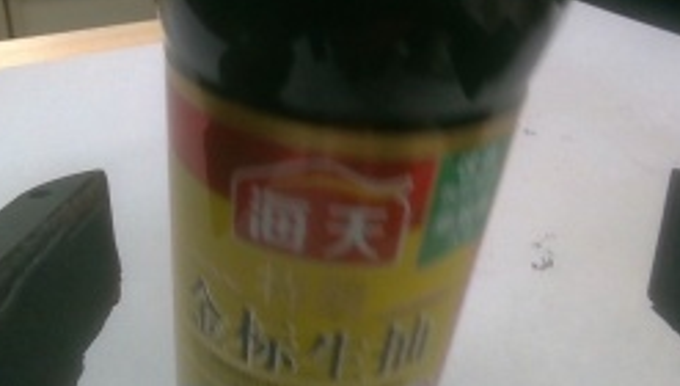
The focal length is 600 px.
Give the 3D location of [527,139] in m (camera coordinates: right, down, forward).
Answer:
(0.114, -0.033, 0.366)

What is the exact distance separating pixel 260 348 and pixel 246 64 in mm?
49

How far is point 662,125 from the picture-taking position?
408 mm

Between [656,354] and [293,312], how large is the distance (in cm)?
19.4

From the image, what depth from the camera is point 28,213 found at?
78 mm

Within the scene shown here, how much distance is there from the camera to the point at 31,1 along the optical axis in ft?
4.457

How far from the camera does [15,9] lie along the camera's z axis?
1342mm

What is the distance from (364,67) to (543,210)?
25.4 cm

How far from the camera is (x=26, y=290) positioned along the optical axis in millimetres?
70

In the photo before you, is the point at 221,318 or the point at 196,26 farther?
the point at 221,318

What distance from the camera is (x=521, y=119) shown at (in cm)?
39.0

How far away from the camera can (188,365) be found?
11.6cm

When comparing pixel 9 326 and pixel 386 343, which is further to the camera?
pixel 386 343

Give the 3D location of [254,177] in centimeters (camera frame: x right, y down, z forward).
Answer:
(-1.2, -0.2, 8.3)

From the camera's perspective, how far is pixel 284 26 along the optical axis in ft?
0.230

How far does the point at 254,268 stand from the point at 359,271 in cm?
1.6
